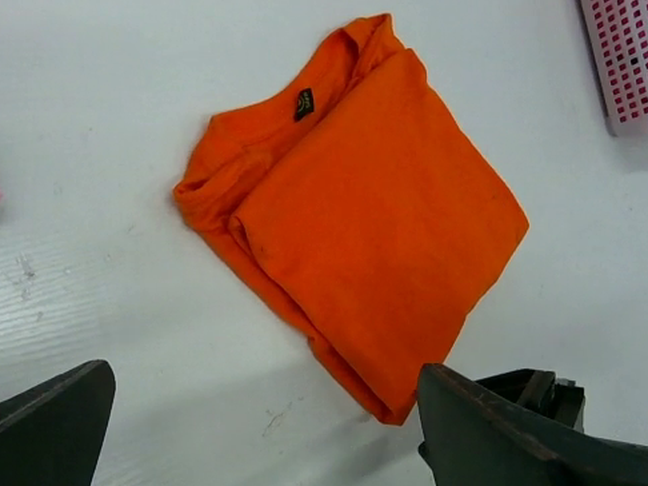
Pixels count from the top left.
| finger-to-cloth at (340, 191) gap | 0.227 meters. |
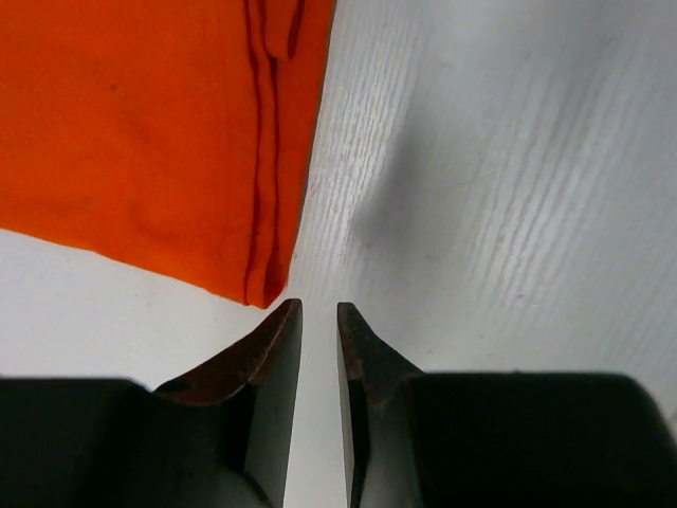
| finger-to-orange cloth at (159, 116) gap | 0.110 meters. |
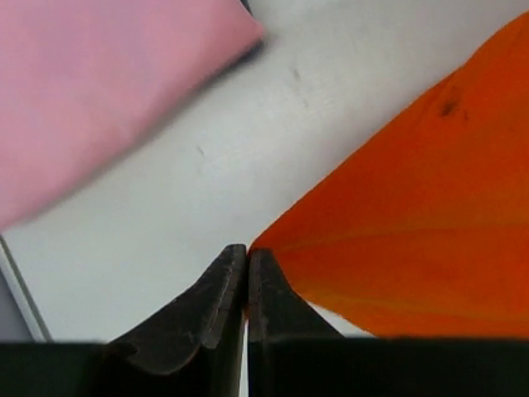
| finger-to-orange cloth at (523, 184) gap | 0.251 meters. |
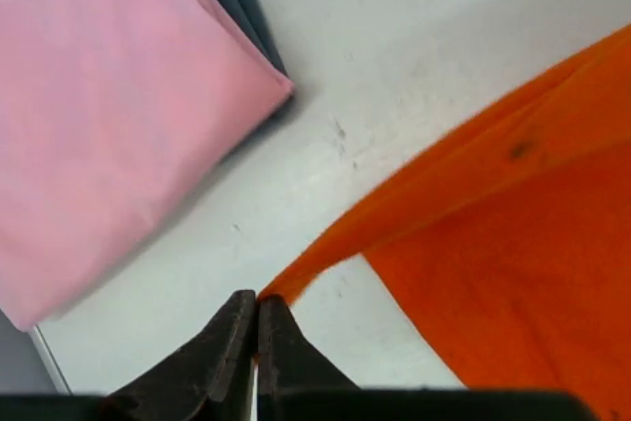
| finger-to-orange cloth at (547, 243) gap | 0.222 meters. |
